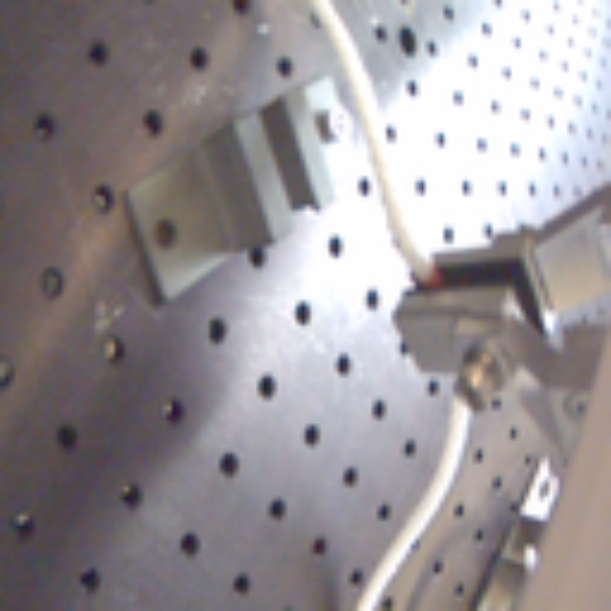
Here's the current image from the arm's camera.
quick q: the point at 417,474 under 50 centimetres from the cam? Yes
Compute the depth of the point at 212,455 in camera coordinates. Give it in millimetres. 161 millimetres
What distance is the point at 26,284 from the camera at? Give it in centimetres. 12.6 centimetres
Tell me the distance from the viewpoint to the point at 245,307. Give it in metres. 0.168 metres
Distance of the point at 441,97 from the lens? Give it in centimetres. 22.9 centimetres
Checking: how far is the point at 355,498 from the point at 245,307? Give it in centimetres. 7.7 centimetres
